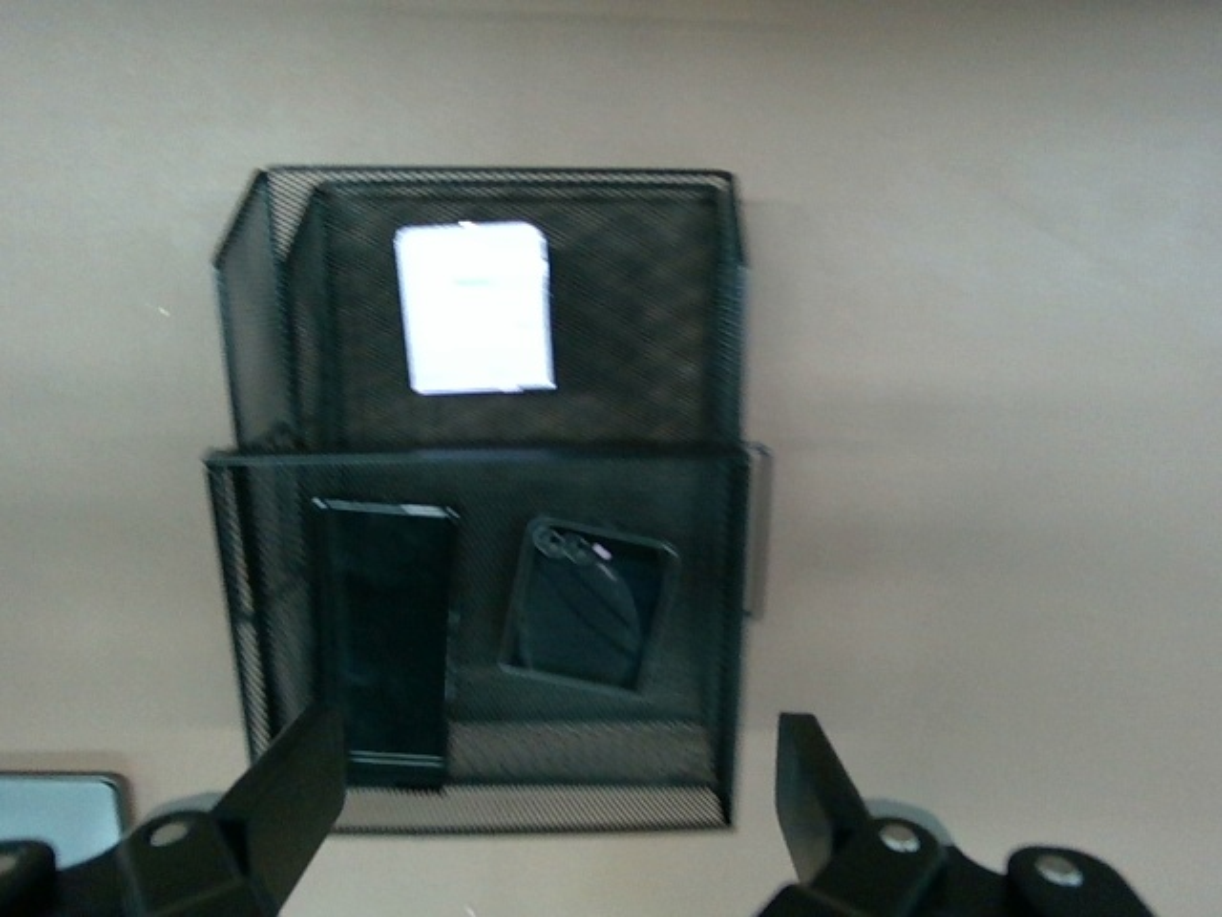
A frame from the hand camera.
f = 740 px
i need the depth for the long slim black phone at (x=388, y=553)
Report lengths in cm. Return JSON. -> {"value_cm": 47.2}
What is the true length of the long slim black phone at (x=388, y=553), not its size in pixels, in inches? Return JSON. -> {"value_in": 6.4}
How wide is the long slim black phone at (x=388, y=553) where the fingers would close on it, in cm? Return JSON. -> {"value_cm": 7.8}
